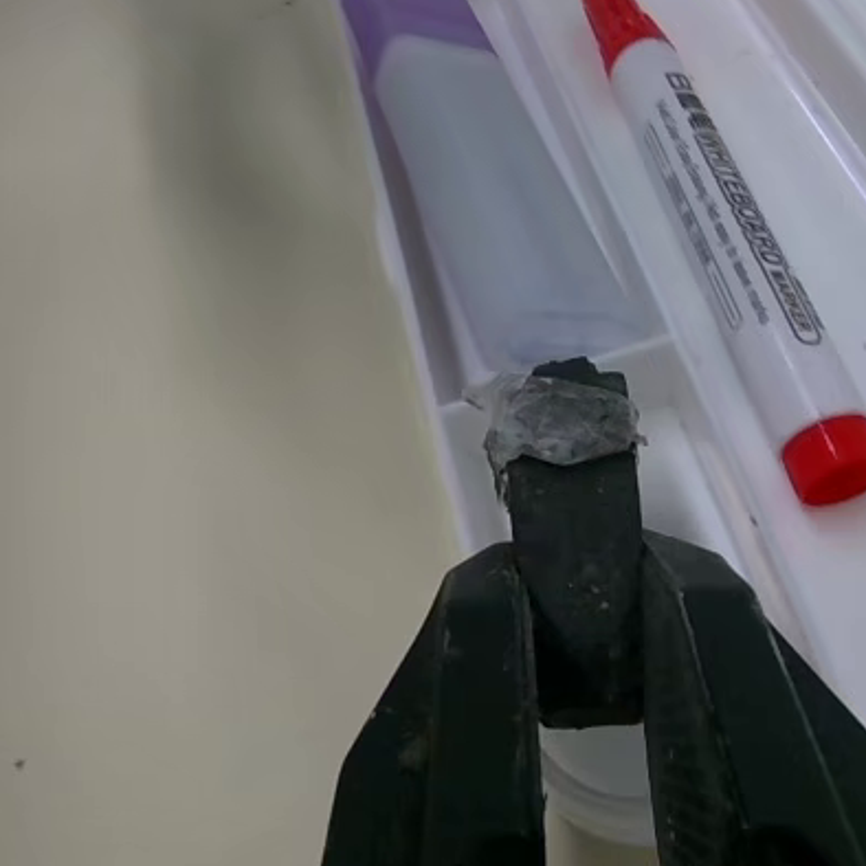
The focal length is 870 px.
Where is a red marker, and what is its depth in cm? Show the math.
Location: (719, 218)
Edges: (688, 251), (761, 215)
Span in the image = √((761 − 688)² + (251 − 215)²) = 81 px
True span ≈ 1.3 cm
Distance from the camera = focal length × true span / span in the image = 870 × 1.3 / 81 = 14.0 cm
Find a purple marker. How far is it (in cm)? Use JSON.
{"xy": [473, 157], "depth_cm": 15.0}
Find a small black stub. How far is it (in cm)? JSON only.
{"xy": [565, 423], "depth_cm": 9.4}
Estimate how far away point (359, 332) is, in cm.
16.0
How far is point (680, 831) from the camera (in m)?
0.071
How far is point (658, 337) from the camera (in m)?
0.143
